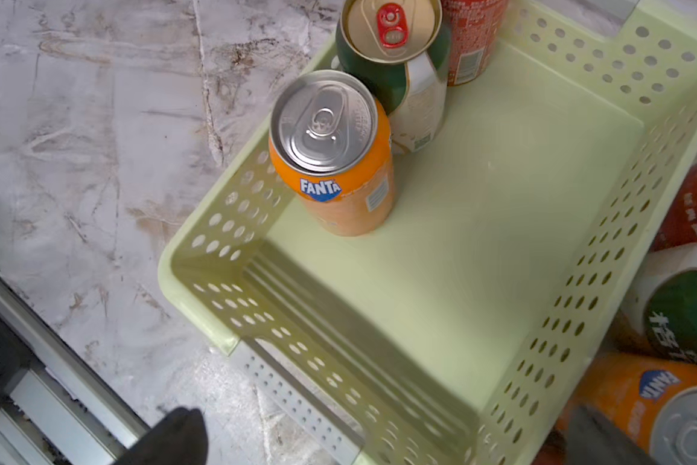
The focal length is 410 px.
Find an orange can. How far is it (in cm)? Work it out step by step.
Pixel: (327, 120)
Endpoints: (293, 189), (384, 112)
Apparent size = √((384 − 293)² + (189 − 112)²) = 119 px
Actual size ≈ 5.8 cm
Depth = focal length × actual size ÷ apparent size = 410 × 5.8 ÷ 119 = 20.0 cm
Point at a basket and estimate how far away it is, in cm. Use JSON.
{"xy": [420, 334], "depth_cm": 28.3}
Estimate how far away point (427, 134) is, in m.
0.288
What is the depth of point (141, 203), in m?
0.326
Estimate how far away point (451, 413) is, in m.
0.269
